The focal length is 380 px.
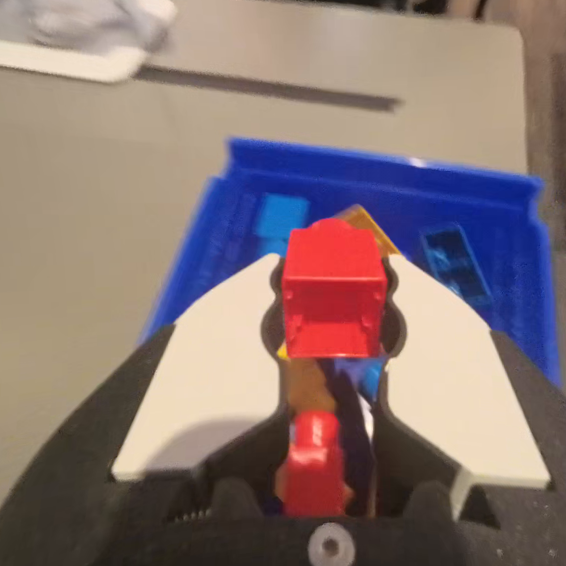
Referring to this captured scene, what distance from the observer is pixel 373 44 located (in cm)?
45.6

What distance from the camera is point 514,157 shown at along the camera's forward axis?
35.9 cm

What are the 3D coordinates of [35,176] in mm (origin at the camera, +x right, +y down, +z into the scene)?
(-238, -105, 417)

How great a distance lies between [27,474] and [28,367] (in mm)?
304

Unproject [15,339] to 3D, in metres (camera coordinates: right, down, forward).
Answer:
(-0.209, 0.046, 0.340)

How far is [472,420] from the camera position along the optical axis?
6.6cm

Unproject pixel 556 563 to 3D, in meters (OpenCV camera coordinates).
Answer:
(0.037, 0.038, 0.046)

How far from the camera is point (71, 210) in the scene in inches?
15.45

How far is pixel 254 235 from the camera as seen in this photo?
1.023 feet

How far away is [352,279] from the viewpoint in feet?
0.37

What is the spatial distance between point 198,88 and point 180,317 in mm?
425

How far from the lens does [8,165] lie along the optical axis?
0.43m

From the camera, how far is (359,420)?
267mm

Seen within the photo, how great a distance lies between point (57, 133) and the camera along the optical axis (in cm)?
44.0
